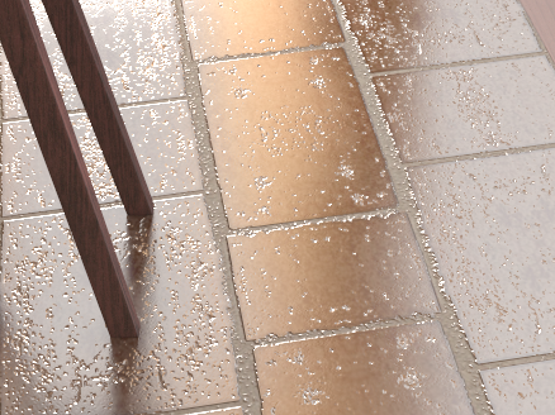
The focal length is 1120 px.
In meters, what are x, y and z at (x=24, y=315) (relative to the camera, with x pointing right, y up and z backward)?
(-0.46, -0.20, -2.06)

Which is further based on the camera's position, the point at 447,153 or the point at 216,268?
the point at 447,153

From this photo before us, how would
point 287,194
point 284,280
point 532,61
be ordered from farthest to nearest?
point 532,61, point 287,194, point 284,280

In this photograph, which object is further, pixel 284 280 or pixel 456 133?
pixel 456 133

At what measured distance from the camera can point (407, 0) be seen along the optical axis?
2719mm

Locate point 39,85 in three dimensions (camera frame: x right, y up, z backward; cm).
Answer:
(-35, 18, -165)

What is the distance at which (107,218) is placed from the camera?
223cm

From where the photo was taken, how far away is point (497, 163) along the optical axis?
7.58 feet

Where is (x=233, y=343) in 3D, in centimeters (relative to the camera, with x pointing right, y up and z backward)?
(-8, -24, -200)

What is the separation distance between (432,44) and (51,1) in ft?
3.50

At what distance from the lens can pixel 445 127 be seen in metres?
2.40

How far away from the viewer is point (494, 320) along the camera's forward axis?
6.65 ft

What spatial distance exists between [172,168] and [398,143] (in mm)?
475

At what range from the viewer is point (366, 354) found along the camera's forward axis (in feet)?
6.49

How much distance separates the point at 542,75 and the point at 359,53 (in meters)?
0.41

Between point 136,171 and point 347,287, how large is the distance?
0.46 metres

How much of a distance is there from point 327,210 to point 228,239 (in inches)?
8.2

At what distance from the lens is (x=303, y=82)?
251 cm

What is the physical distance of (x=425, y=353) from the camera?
1979 mm

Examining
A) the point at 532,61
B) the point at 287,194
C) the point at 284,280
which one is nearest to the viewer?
the point at 284,280

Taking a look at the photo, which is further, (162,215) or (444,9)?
(444,9)

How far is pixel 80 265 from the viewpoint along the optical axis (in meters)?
2.14

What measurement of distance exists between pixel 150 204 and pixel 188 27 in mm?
618
